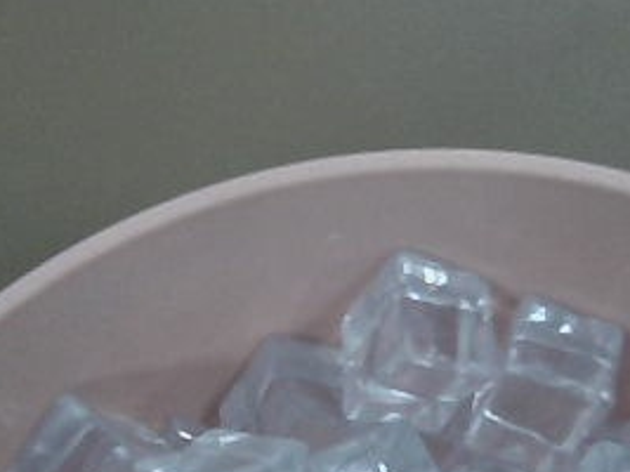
Prompt: Of the spot at <140, 133> and the spot at <541, 189>, which sits deeper in the scene?
Options: the spot at <541, 189> | the spot at <140, 133>
Response: the spot at <140, 133>

Prompt: How far does the spot at <140, 133> sit from the spot at <466, 199>?
Options: 13.7 cm | 21.9 cm | 35.1 cm | 56.2 cm
Response: 13.7 cm

Prompt: Which is farther away in this picture, the spot at <121, 208> or the spot at <12, 293>?
Options: the spot at <121, 208> | the spot at <12, 293>
Response: the spot at <121, 208>

Prompt: Judging by depth only, is the spot at <466, 199> nearer to the viewer than the spot at <246, 93>?
Options: No | Yes
Response: Yes

Prompt: What's the range from the camera to the spot at <480, 79>?
Options: 14.5 cm | 29.0 cm
Response: 29.0 cm

Prompt: how far apart the spot at <246, 93> and the spot at <480, 79>
Options: 6.1 cm | 1.4 cm | 12.9 cm | 2.9 cm
Response: 6.1 cm

